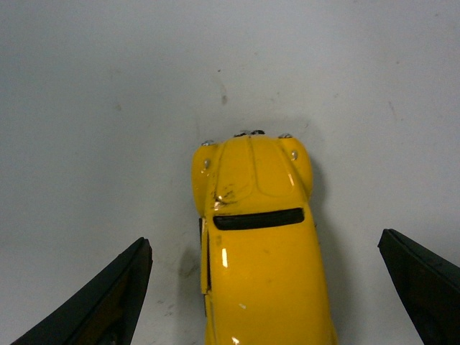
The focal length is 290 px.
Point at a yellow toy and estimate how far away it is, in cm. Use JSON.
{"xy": [264, 289], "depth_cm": 8.4}
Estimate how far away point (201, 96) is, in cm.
13.9
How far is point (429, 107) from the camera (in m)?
0.140
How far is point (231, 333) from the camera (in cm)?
8.2
